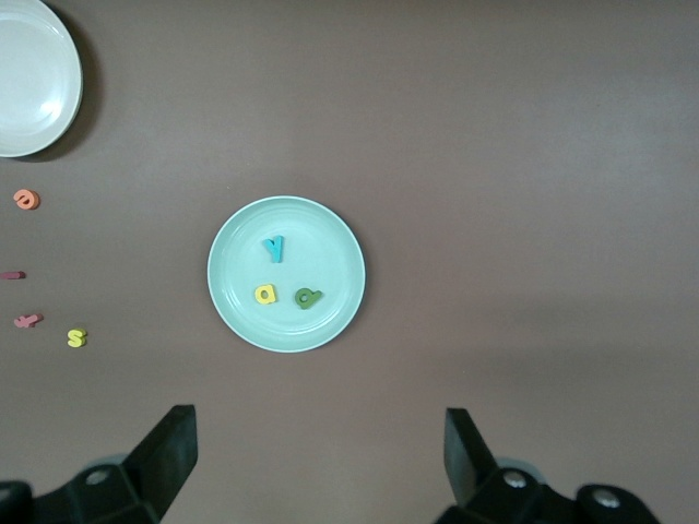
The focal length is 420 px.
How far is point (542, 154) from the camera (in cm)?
52.5
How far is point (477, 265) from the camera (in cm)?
54.6
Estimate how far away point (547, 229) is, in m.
0.537
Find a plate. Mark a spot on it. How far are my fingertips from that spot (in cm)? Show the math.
Where the fingertips would meet: pixel (324, 417), depth: about 16.4 cm
Plate: pixel (321, 259), depth: about 54.6 cm
Forward = object depth - fingertip depth = 54.6 - 16.4 = 38.2 cm
Right of the fingertips: about -2.9 cm
Down from the fingertips: about -6.5 cm
Total distance = sqrt(forward^2 + right^2 + down^2) = sqrt(38.2^2 + (-2.9)^2 + (-6.5)^2) = 38.9 cm
